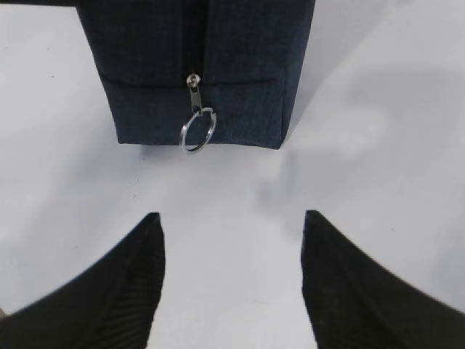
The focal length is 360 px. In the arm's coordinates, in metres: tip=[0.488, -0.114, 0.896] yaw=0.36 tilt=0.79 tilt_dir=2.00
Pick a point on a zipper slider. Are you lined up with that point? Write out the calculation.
Zipper slider: at (192, 79)
Spot straight below the gripper: (240, 265)
Offset right in the image ~ -0.022 m
Offset up in the image ~ 0.089 m
Image right, in the arm's axes = (cos(yaw), sin(yaw)) = (cos(0.36), sin(0.36)) = (0.936, 0.352)
Image up, in the arm's axes = (-sin(yaw), cos(yaw)) = (-0.352, 0.936)
Move = offset right * image right + offset up * image up = -0.022 * (0.936, 0.352) + 0.089 * (-0.352, 0.936) = (-0.052, 0.076) m
Goal = tip + move = (0.488, -0.114) + (-0.052, 0.076) = (0.436, -0.038) m
Length of the move = sqrt((-0.052)**2 + 0.076**2) = 0.092 m
Lined up (within 0.02 m)? 0.092 >= 0.02, so no
